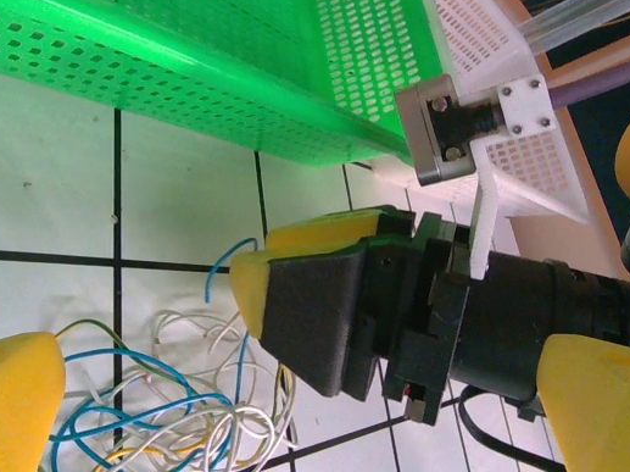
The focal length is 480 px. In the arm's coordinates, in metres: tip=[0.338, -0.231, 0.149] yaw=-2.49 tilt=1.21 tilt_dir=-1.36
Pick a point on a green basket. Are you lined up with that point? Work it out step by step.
Green basket: at (252, 17)
Spot straight below the gripper: (12, 410)
Offset right in the picture ≈ 0.088 m
Offset up in the picture ≈ 0.275 m
Picture right, in the arm's axes = (cos(yaw), sin(yaw)) = (cos(-2.49), sin(-2.49)) = (-0.795, -0.606)
Picture up, in the arm's axes = (-sin(yaw), cos(yaw)) = (0.606, -0.795)
Move = offset right × picture right + offset up × picture up = 0.088 × (-0.795, -0.606) + 0.275 × (0.606, -0.795) = (0.097, -0.272) m
Target = tip + move = (0.338, -0.231) + (0.097, -0.272) = (0.435, -0.503) m
Distance to move = √(0.097² + (-0.272)²) = 0.289 m
Lined up (within 0.02 m)? 0.289 ≥ 0.02, so no
